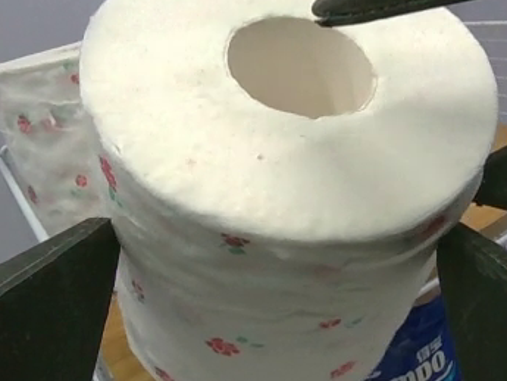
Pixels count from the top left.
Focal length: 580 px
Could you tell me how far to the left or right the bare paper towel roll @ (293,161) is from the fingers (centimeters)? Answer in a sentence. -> Relative to the jaws, the side-to-side position of the bare paper towel roll @ (293,161) is 0.6 centimeters to the right.
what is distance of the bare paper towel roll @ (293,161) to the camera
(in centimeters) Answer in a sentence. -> From the lens, the bare paper towel roll @ (293,161) is about 11.0 centimeters away.
